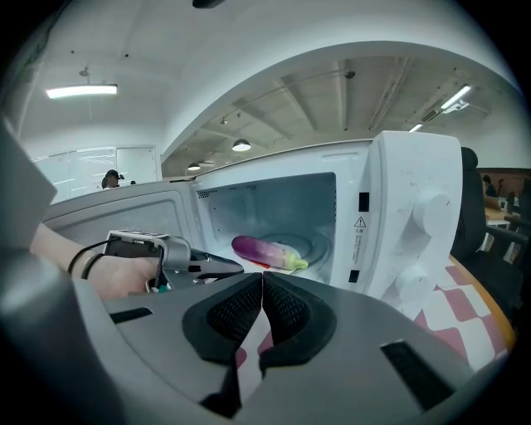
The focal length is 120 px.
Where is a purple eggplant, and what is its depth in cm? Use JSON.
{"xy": [263, 250], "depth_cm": 23.0}
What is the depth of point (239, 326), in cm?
7.1
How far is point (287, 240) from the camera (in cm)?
37.6
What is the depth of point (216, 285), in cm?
7.8
